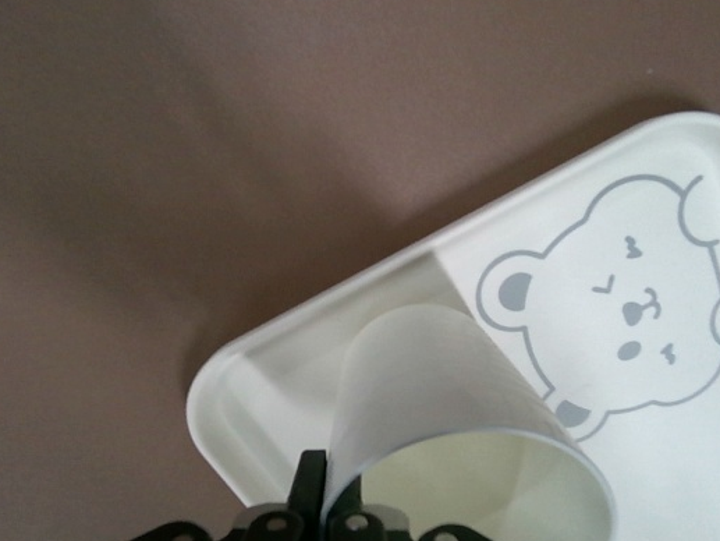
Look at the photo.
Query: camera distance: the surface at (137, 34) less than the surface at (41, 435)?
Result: Yes
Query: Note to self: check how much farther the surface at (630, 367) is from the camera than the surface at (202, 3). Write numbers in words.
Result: Five centimetres
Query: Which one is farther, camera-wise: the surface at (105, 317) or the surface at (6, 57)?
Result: The surface at (105, 317)
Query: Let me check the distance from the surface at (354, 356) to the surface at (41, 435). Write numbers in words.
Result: Thirteen centimetres
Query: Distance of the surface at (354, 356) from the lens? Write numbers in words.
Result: Nineteen centimetres
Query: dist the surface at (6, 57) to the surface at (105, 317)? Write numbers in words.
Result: Nine centimetres
